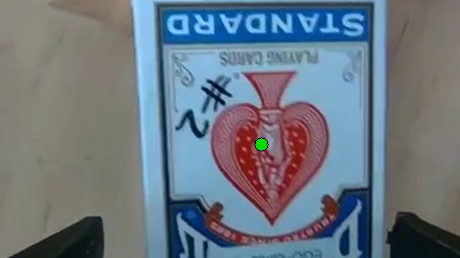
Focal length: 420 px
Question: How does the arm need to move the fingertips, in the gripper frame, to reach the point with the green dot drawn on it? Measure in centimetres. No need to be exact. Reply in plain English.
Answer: Looks like 0 cm to the right, 2 cm up and 1 cm forward.

